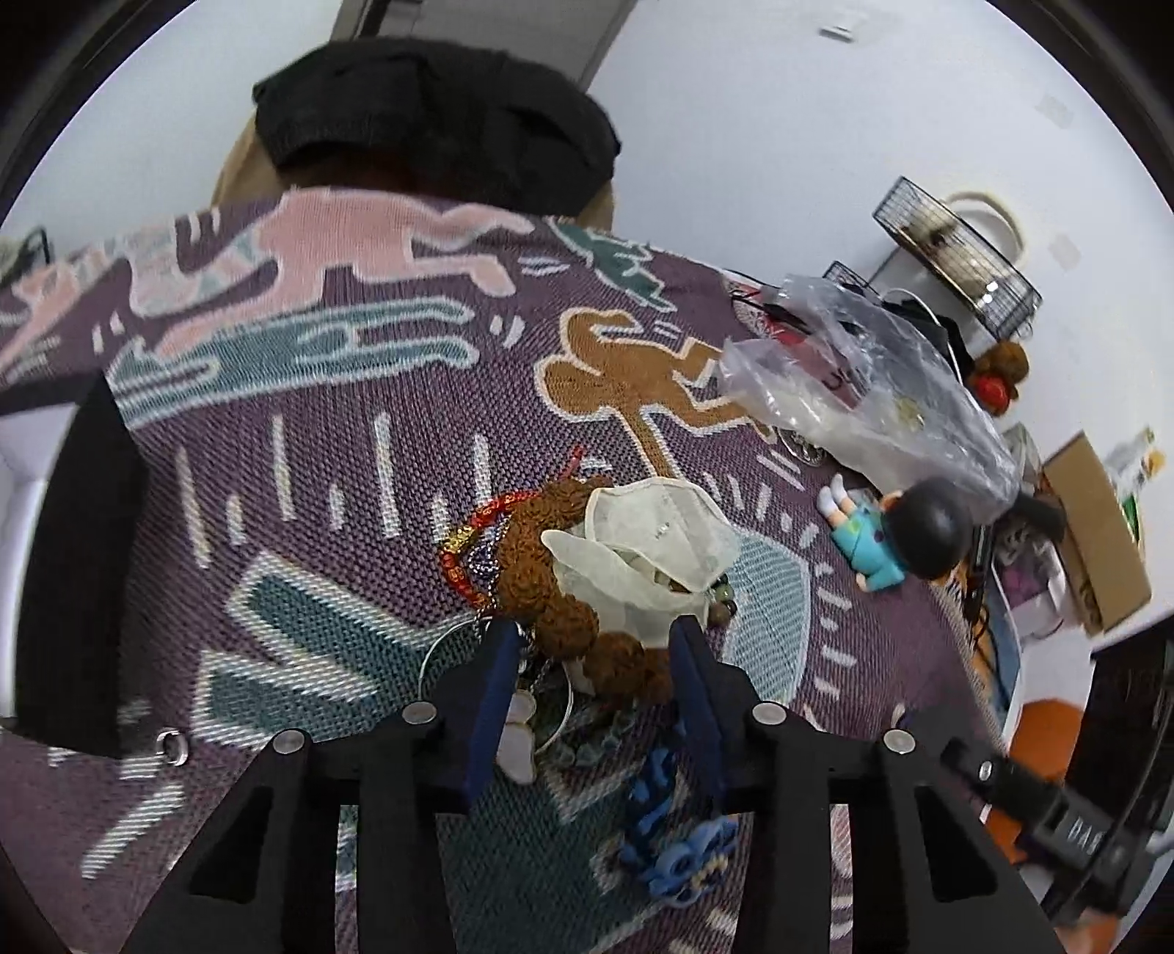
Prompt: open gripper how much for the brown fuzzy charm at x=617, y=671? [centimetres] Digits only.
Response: 1.8

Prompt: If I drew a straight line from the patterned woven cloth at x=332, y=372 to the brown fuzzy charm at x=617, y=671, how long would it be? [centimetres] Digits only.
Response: 18.2

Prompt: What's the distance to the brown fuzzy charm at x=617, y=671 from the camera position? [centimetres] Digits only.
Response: 12.6

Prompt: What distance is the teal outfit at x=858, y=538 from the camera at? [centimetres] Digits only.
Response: 25.3

